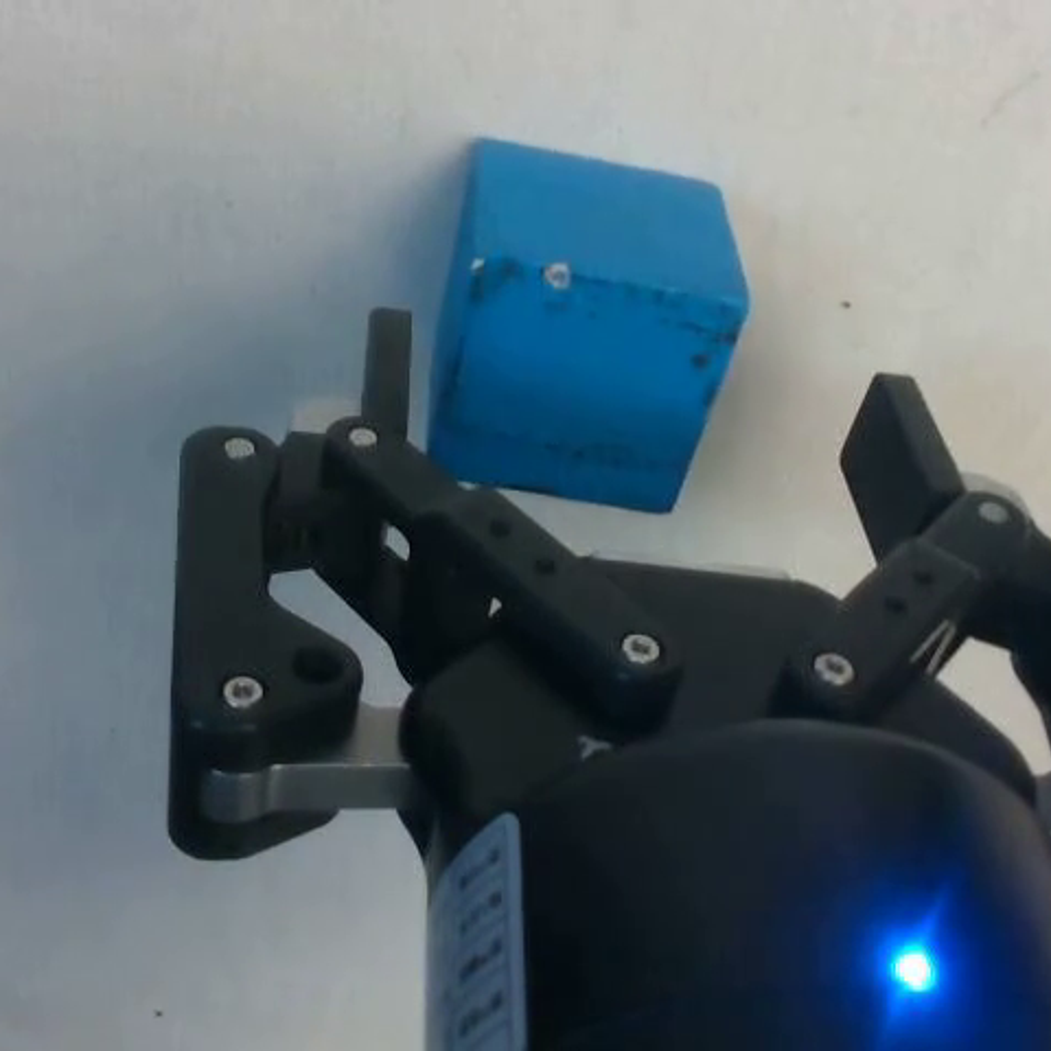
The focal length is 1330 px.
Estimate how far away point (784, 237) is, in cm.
27.8
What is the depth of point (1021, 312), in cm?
28.9
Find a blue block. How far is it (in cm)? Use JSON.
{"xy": [596, 301], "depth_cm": 23.6}
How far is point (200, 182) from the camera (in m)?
0.27
